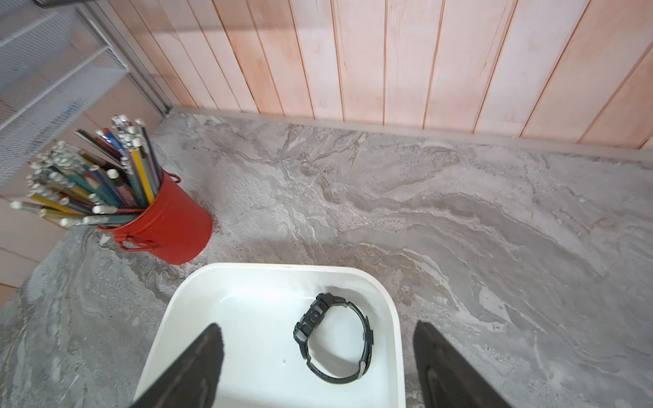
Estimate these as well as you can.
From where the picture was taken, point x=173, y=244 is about 0.347 m away.
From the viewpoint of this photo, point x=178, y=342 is 0.279 m away.
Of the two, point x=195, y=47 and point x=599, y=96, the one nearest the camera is point x=599, y=96.
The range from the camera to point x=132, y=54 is 0.535 m.
